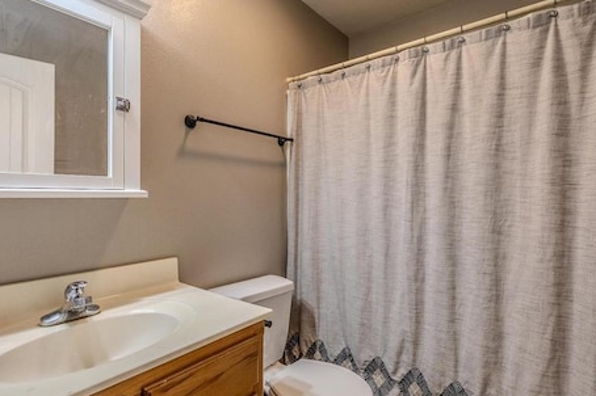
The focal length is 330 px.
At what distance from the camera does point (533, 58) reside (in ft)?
4.13

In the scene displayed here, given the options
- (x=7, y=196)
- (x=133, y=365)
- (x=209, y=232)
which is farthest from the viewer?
(x=209, y=232)

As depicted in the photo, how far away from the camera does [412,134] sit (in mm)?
1513

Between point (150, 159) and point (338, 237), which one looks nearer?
point (150, 159)

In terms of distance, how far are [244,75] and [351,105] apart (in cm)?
56

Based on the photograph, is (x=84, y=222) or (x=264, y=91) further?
(x=264, y=91)

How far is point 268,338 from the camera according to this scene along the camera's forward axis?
1.51 m

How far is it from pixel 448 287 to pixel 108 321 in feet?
4.21

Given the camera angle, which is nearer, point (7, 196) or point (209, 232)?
point (7, 196)

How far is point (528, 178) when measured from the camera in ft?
4.17

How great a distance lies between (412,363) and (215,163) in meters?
1.28

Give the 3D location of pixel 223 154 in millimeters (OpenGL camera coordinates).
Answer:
(-356, 210, -1558)

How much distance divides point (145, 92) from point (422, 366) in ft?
5.38

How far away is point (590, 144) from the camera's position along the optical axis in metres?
1.16

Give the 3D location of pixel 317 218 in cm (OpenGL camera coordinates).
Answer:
(10, -11, -182)

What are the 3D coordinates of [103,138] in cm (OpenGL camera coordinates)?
(-64, 20, -106)

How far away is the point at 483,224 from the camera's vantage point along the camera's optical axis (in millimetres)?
1356

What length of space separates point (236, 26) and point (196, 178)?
0.79 m

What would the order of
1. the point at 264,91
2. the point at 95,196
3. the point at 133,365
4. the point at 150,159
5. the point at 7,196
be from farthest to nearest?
1. the point at 264,91
2. the point at 150,159
3. the point at 95,196
4. the point at 7,196
5. the point at 133,365

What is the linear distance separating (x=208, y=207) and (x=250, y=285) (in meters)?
0.41

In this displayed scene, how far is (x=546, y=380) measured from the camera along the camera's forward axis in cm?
124

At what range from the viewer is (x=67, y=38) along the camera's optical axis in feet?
3.25

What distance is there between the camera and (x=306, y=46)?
2.05 metres
